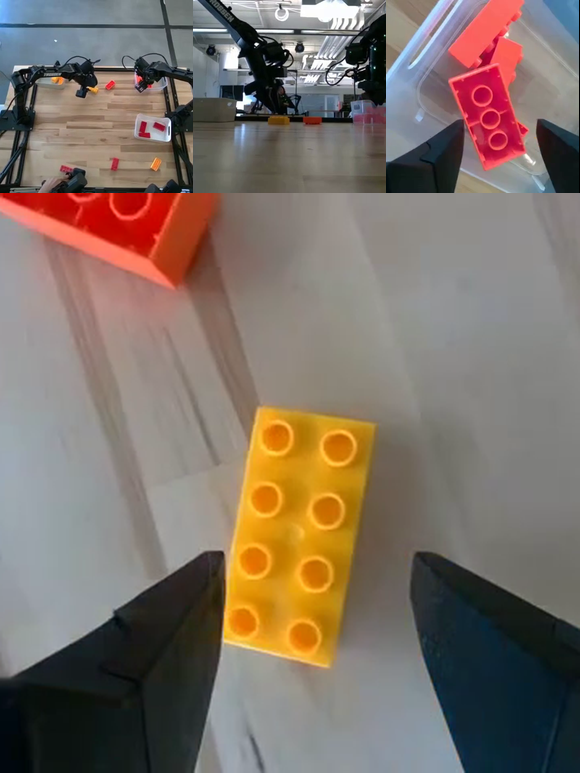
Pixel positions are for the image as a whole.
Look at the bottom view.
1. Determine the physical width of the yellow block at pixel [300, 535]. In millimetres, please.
31
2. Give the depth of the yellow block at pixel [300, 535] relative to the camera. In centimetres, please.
13.5
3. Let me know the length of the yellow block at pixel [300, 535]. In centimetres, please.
6.3
